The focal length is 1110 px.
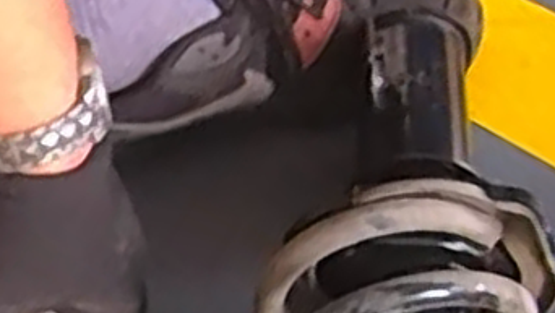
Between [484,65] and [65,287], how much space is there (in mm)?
319

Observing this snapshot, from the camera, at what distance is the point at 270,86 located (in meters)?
0.602

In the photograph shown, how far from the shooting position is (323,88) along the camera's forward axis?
617 mm

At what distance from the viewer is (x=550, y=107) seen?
0.647 meters

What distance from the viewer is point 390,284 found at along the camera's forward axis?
43.1cm

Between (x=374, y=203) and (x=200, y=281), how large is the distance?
0.529 ft

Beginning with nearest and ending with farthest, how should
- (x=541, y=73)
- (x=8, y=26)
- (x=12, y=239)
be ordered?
(x=8, y=26) → (x=12, y=239) → (x=541, y=73)

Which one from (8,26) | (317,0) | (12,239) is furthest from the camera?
(317,0)

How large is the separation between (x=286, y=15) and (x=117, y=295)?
17.7cm

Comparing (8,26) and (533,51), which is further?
(533,51)

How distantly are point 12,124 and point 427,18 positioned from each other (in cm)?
23.6

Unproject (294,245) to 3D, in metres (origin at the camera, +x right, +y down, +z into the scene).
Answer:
(0.007, 0.038, 0.476)

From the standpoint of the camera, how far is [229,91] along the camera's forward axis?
1.959 feet

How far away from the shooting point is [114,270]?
1.592ft

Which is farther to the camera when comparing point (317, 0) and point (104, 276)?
point (317, 0)

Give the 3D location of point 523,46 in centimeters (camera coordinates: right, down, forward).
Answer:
(15.2, -6.8, 67.7)

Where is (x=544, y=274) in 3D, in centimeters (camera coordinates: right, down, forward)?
(11.7, 5.2, 48.4)

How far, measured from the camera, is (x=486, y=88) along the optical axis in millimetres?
663

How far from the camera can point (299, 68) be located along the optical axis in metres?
0.590

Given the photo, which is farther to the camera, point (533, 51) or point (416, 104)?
point (533, 51)

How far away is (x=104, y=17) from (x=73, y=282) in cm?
14.0

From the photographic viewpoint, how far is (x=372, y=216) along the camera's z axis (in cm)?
45.4

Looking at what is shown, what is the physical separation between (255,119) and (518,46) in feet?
0.567
